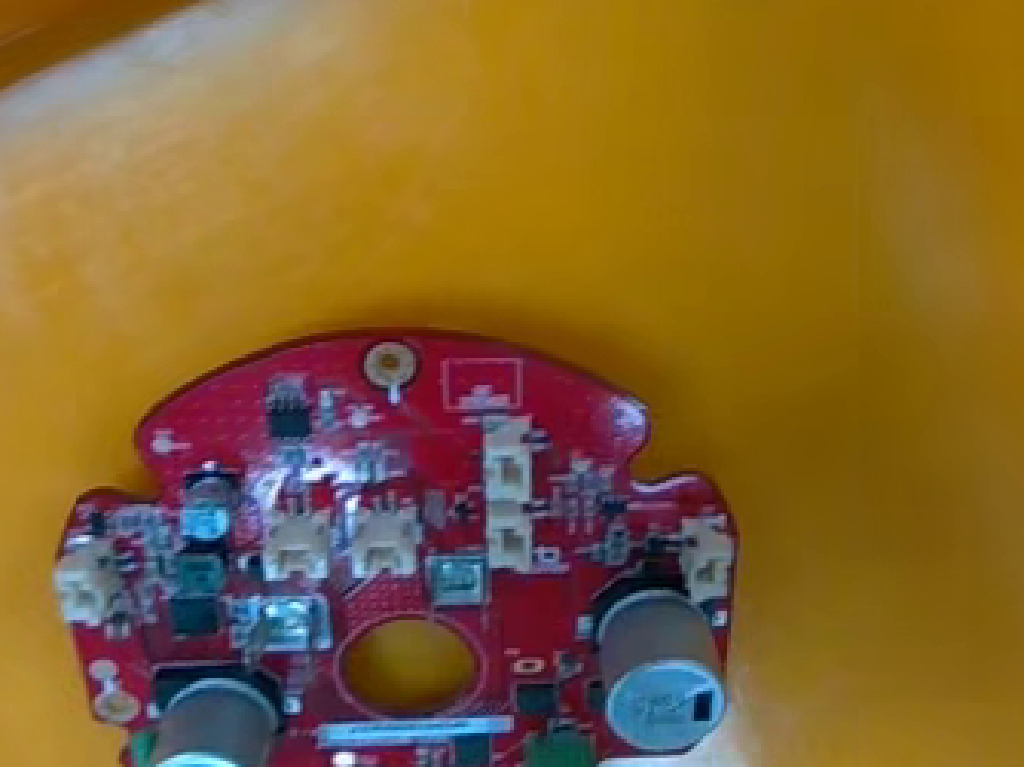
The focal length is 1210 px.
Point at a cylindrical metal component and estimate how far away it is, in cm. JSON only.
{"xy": [661, 673], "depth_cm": 15.4}
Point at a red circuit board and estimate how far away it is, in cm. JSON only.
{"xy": [508, 505], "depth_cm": 15.3}
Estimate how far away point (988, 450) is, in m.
0.178
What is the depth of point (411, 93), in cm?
15.6
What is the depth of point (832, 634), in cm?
18.4
